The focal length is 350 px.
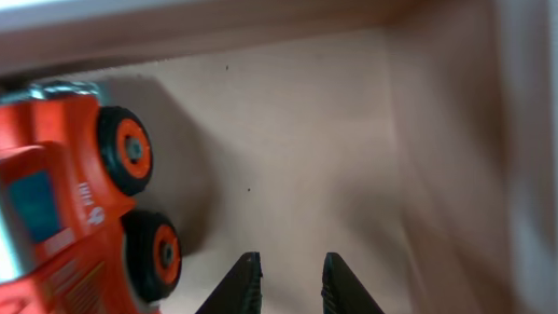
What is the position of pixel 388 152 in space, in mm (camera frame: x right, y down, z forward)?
(46, -2, 145)

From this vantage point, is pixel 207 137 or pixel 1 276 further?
pixel 207 137

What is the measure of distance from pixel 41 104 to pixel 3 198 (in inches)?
1.19

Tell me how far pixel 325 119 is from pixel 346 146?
14mm

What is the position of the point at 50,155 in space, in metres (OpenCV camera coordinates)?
(-0.063, 0.000, 0.099)

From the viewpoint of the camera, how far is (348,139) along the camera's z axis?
0.471 ft

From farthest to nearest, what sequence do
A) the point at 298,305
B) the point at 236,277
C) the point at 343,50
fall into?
the point at 298,305 > the point at 343,50 > the point at 236,277

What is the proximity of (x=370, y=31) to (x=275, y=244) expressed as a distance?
0.317 ft

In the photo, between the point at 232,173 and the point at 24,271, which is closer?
the point at 24,271

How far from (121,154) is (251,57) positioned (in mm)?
60

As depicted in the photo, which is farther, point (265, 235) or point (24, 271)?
point (265, 235)

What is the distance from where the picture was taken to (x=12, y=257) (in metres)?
0.087

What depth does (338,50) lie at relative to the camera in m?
0.137

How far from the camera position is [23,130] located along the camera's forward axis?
9.9 centimetres

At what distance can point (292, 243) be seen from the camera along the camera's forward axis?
153mm

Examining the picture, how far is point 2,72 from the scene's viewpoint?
0.434ft

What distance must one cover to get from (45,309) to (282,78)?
0.104 m

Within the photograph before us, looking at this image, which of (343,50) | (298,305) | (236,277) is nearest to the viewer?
(236,277)

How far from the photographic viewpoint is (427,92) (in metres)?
0.138

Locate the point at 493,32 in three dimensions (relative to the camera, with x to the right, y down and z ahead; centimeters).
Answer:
(8.4, -4.9, 13.1)

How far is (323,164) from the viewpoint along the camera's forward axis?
5.73 inches

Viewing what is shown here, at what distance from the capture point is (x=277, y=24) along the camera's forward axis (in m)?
0.126
